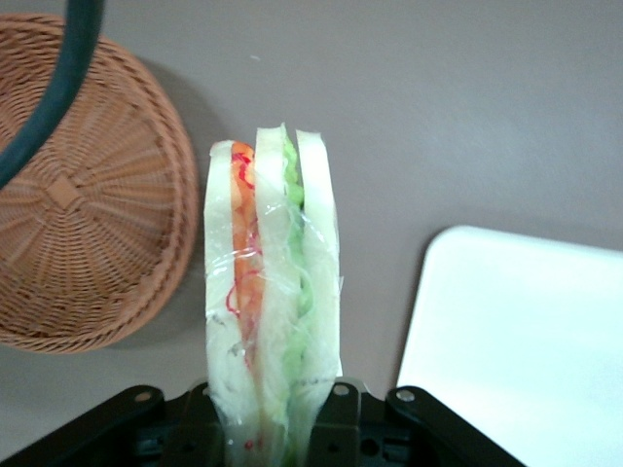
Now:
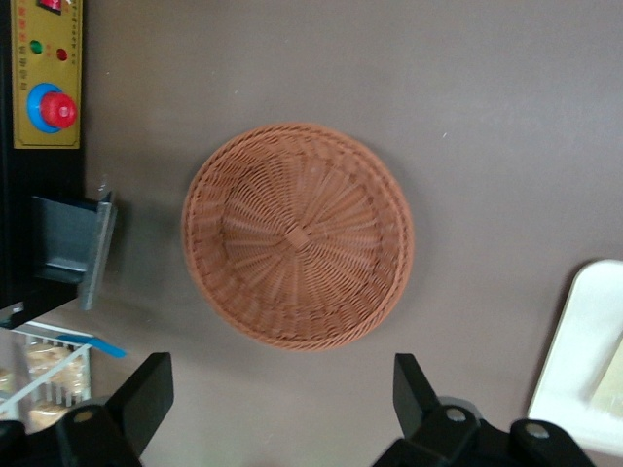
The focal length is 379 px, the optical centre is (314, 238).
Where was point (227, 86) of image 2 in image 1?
out of view
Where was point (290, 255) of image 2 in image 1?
[56, 217]
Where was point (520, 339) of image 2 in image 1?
[366, 338]
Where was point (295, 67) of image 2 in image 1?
out of view
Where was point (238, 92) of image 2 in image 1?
out of view
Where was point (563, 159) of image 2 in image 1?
[401, 92]
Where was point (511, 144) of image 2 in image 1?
[337, 71]
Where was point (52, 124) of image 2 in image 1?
out of view
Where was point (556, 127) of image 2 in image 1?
[390, 51]
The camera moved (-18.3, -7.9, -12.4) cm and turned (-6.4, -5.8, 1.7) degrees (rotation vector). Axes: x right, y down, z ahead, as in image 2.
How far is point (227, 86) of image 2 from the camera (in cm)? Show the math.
Same point in image 1: out of view, so can't triangulate
Depth ≈ 48.4 cm
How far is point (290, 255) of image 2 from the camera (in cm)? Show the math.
Same point in image 1: (56, 217)
Lens distortion: small
With the camera's turn undone = (56, 217) rotated by (6.4, 5.8, -1.7) degrees = (105, 183)
Shift in x = 105 − 290 = -185 px
Pixels from centre = 105 − 314 = -209 px
Depth = (focal length × move right − pixels from centre × move ahead) / shift = (379 × (-18.3) − (-209) × (-12.4)) / (-185) = (-6935.7 − 2591.6) / (-185) = -9527.3 / (-185) = 51.5 cm
